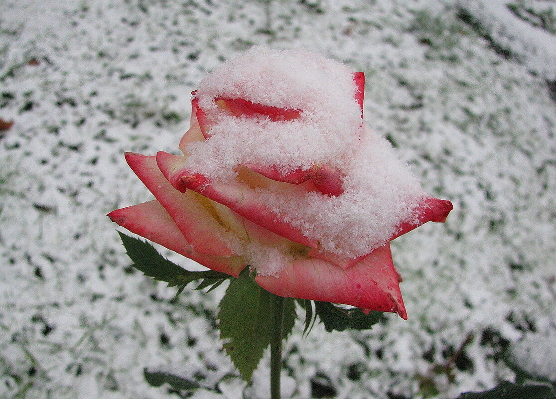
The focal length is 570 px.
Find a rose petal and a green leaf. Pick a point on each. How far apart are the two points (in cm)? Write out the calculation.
Rose petal: pixel (229, 197), depth ~ 13.0 cm
Green leaf: pixel (163, 265), depth ~ 16.0 cm
Difference in the image plane ~ 2.9 cm
Depth difference = 16.0 - 13.0 = 3.0 cm
Total distance = sqrt(difference in the image plane**2 + depth difference**2) = sqrt(2.9**2 + 3.0**2) = 4.2 cm
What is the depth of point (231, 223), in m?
0.142
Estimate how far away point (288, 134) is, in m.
0.138
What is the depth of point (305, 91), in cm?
14.6
